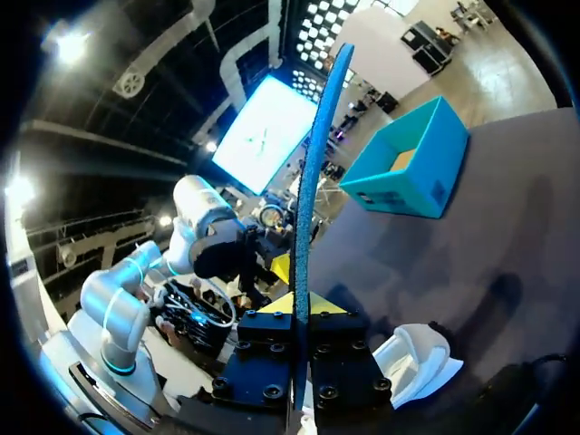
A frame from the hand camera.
The camera is separated from the surface at (158, 113) by 3.2 m.
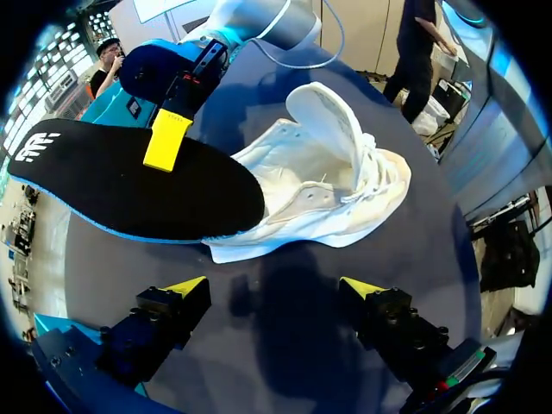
The camera is separated from the surface at (178, 85) by 0.1 m.
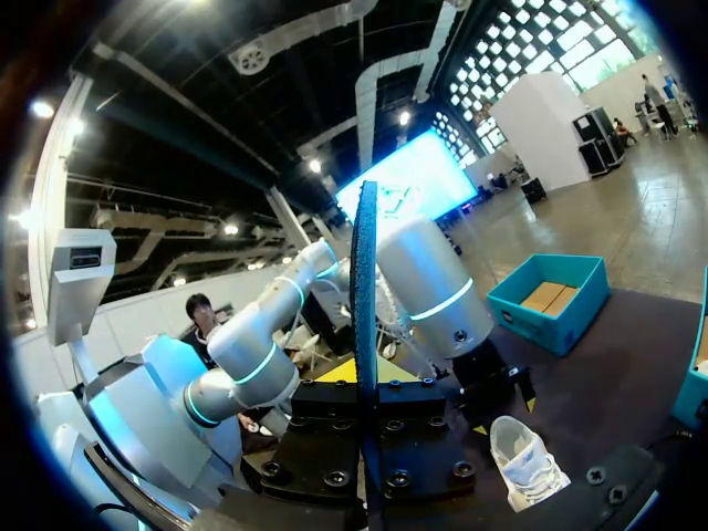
The camera is separated from the surface at (530, 120) by 3.4 m.
